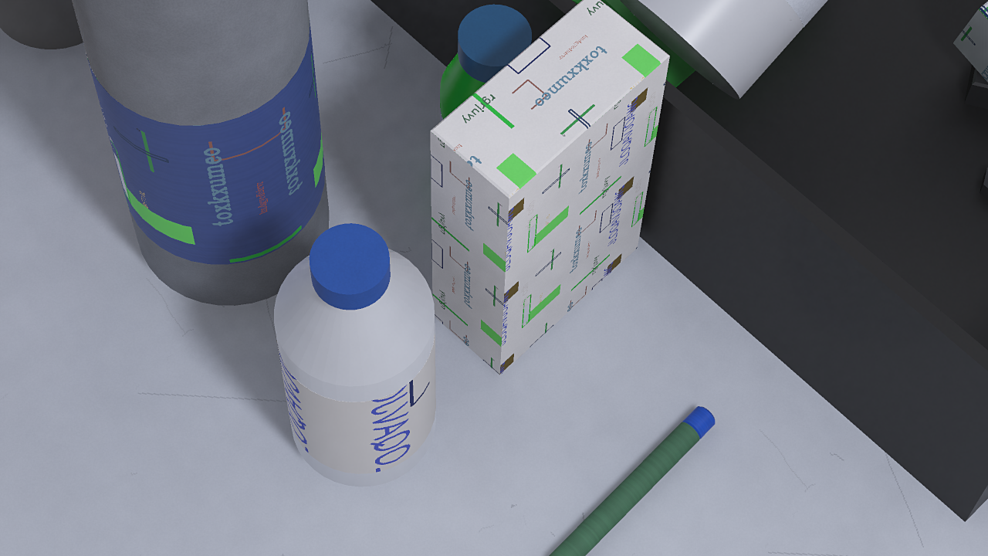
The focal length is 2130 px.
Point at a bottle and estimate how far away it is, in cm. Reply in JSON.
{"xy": [357, 357], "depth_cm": 81.6}
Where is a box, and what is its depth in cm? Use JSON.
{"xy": [543, 181], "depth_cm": 81.4}
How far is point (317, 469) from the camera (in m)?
0.92
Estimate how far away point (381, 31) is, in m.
1.02
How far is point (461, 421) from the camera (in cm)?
93.1
